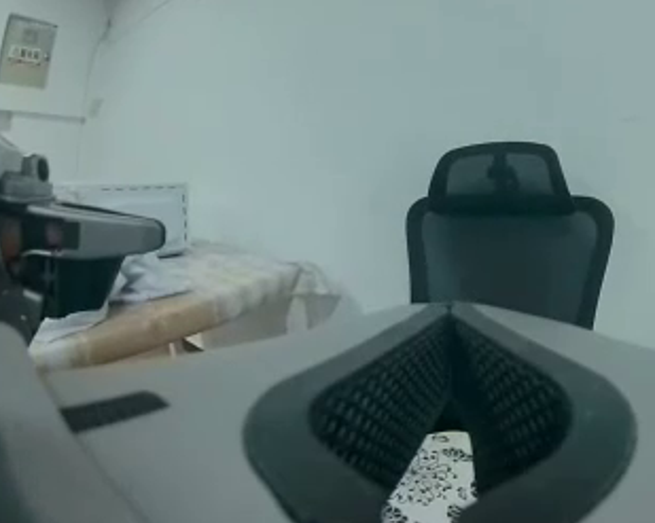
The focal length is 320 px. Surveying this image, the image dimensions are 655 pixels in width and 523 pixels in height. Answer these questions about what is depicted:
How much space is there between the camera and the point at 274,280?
3.355 ft

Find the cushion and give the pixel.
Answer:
[425, 502]

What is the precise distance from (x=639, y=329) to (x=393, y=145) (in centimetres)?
88.8

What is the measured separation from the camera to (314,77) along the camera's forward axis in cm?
104.5

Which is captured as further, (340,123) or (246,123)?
(246,123)

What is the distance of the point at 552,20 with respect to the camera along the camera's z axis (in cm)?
51.6

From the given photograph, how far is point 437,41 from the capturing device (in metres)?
0.736

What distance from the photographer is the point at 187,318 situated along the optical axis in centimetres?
80.4

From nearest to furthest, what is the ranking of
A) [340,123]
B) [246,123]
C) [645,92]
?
[645,92]
[340,123]
[246,123]

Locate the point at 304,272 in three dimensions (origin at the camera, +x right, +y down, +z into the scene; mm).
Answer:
(-74, 34, 1103)

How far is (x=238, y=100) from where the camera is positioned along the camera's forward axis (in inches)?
52.52

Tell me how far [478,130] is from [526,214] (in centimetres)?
27.8

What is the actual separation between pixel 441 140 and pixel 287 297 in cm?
67.7

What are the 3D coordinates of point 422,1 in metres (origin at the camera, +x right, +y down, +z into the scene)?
(0.231, -0.773, 0.727)

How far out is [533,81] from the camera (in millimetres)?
604

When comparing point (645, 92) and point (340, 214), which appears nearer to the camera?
point (645, 92)

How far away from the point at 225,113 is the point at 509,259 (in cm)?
132.3

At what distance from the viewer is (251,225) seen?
1.419 metres
